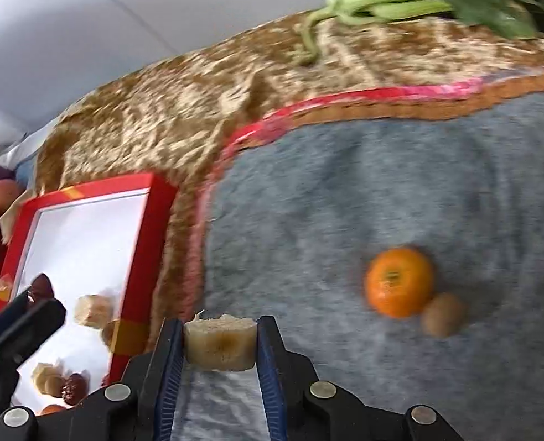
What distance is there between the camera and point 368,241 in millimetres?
181

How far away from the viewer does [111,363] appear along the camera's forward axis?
0.644 ft

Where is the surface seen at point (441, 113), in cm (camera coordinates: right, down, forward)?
(10.2, -6.3, 17.6)

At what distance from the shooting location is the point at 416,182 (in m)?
0.17

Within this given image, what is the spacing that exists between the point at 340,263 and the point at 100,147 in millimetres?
308

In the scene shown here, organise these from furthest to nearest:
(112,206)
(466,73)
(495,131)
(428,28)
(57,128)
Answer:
(57,128), (112,206), (428,28), (466,73), (495,131)

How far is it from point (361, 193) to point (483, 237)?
0.240ft

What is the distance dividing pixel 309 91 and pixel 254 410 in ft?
0.68

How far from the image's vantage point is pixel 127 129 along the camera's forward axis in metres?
0.34

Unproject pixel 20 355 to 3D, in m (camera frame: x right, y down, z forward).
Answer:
(-0.121, 0.066, 0.123)

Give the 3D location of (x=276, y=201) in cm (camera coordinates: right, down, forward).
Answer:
(0.3, -1.1, 20.1)

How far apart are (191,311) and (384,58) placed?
0.722 feet

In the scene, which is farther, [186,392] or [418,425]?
[186,392]

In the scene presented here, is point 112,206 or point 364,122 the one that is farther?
point 112,206

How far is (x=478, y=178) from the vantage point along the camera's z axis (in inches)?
6.03

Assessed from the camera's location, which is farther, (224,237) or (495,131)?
(224,237)

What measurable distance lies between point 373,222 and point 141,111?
0.890 ft

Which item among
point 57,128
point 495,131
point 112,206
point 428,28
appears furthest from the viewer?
point 57,128

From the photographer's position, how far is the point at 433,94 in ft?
0.60

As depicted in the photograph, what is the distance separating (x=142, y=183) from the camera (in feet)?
0.87

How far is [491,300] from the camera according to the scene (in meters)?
0.14

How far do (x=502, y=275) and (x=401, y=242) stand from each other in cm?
5.9

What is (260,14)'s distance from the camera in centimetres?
28.8
